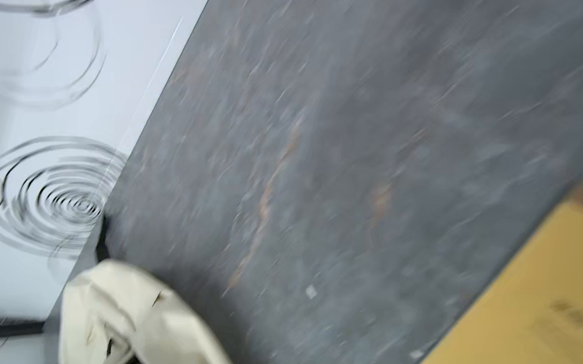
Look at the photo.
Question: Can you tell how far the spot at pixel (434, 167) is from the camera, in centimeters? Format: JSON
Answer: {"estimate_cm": 21.1}

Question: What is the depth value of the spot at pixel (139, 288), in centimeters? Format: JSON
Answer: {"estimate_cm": 34.4}

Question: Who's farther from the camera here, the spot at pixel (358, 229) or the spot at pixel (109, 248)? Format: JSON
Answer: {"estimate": "spot at pixel (109, 248)"}

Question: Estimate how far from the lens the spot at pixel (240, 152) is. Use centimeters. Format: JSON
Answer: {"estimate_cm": 33.8}

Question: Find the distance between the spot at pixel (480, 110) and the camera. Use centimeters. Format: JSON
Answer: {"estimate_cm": 20.3}

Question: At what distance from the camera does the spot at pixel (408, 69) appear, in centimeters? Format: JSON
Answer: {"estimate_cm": 23.7}

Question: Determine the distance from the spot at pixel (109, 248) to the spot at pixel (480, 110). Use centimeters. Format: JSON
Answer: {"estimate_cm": 56.2}

